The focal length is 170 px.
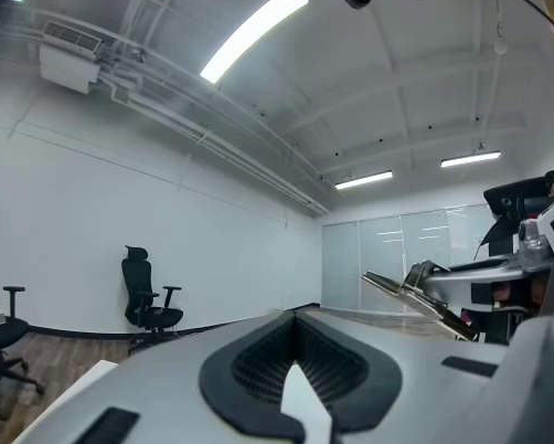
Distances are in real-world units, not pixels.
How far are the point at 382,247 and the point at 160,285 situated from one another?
4.307 metres

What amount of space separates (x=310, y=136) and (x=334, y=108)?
88.4 centimetres

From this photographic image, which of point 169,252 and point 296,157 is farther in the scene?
point 296,157

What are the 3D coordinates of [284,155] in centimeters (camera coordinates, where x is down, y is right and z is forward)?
(-137.4, 13.4, 330.5)

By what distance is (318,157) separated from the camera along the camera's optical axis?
3768mm

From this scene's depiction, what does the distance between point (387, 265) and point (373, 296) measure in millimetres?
813

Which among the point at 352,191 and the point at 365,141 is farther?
the point at 352,191

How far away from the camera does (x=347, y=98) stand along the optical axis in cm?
214.4

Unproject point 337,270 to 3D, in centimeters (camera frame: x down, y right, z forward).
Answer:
(126.4, 157.9, 408.4)

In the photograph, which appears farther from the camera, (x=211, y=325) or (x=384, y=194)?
(x=384, y=194)

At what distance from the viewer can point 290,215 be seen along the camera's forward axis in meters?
4.008

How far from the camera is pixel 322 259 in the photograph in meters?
4.431

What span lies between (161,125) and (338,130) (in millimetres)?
3043

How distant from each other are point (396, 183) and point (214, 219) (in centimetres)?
415.4

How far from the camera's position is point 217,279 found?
2.449 metres

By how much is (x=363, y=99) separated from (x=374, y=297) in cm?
406.7

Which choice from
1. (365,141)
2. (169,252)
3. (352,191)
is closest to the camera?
(169,252)

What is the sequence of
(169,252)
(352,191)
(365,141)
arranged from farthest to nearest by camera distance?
(352,191) > (365,141) > (169,252)

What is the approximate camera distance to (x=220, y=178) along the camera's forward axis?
2717mm

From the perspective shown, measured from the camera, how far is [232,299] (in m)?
2.571

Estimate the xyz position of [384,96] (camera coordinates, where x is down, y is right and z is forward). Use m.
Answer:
(-2.099, 1.699, 2.057)

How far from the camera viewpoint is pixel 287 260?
3.716 metres

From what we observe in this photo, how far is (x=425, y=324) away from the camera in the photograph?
203.7 cm
